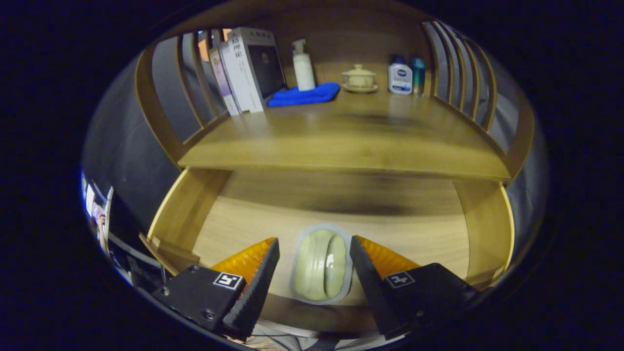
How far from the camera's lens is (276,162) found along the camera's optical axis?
15.0cm

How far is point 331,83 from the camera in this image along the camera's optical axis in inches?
13.41

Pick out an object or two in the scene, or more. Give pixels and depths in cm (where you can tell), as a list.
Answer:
- pale green soap dish (321, 264)
- blue cloth (304, 95): 26.7 cm
- open drawer (195, 204): 22.1 cm
- bench (341, 141): 16.0 cm
- pump bottle (303, 66): 27.5 cm

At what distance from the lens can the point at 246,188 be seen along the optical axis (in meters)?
0.290

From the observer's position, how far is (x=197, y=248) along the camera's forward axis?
19.8 centimetres

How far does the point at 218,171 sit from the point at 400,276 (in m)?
0.343

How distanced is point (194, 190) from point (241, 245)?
0.465 ft

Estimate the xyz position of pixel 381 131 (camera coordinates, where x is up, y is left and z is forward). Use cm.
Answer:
(6.4, -7.8, 16.8)

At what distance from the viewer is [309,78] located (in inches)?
11.93

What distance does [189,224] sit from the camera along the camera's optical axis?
0.203 meters

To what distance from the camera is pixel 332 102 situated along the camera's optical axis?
0.265 metres

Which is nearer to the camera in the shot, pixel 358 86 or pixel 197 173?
pixel 197 173

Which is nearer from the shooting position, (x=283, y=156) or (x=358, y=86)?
(x=283, y=156)

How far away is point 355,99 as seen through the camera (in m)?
0.273

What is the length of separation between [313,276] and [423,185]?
237 millimetres

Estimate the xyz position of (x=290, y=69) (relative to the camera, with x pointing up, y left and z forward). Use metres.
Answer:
(0.337, 0.069, 0.319)

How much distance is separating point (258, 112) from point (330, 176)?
0.210 m

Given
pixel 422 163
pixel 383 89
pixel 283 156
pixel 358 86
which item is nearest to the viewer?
pixel 422 163
